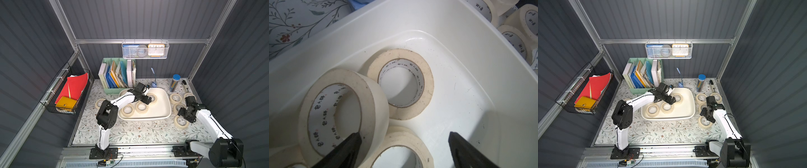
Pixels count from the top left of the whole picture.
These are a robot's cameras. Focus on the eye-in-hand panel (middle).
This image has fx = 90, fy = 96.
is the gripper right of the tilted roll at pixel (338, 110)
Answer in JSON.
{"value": true}
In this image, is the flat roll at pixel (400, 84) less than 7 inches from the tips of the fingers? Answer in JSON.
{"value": true}
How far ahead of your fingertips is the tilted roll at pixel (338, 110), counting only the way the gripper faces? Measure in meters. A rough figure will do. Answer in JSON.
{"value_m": 0.06}
